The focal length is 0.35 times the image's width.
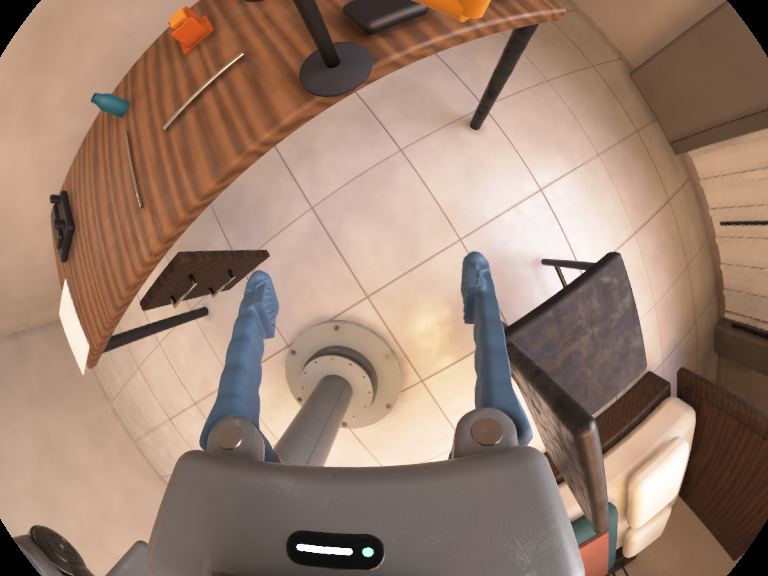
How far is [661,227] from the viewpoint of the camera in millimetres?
923

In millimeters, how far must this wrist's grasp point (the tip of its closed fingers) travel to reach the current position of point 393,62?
386

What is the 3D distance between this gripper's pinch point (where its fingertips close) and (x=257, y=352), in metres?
0.083

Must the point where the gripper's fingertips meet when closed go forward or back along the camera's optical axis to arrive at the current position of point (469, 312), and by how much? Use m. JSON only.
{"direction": "back", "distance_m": 0.033}

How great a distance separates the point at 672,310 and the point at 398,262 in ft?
5.687

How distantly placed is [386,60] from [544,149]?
3.303 ft

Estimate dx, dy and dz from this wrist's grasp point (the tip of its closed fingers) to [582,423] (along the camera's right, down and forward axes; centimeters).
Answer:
(26.5, 17.8, 7.2)

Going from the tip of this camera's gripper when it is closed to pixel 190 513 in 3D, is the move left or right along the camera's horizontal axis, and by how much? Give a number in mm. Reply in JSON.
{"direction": "left", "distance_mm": 32}

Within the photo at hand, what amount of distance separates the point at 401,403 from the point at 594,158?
1531 mm

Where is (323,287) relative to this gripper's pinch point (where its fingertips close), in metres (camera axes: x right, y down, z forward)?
(-0.247, 0.003, 0.960)

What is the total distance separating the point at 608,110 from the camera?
87.4 cm

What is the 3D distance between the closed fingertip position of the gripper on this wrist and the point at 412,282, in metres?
0.932

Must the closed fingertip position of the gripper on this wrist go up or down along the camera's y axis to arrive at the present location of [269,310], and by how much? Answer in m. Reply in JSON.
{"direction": "down", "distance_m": 0.018}

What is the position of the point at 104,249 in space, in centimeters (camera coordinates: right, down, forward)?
(-70.9, -9.8, 41.6)

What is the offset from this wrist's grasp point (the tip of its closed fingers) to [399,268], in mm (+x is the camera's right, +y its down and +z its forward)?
(75, -75, 920)

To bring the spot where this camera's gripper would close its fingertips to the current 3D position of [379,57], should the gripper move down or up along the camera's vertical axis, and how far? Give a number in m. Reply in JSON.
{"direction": "up", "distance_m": 0.358}

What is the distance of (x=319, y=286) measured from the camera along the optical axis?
3.732ft

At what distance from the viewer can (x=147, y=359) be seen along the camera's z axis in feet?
4.366

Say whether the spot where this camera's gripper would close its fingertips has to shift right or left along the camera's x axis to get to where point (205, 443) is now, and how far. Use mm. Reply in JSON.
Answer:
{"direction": "left", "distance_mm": 47}

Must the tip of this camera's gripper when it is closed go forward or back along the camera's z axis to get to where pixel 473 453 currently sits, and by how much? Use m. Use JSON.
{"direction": "back", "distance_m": 0.118}
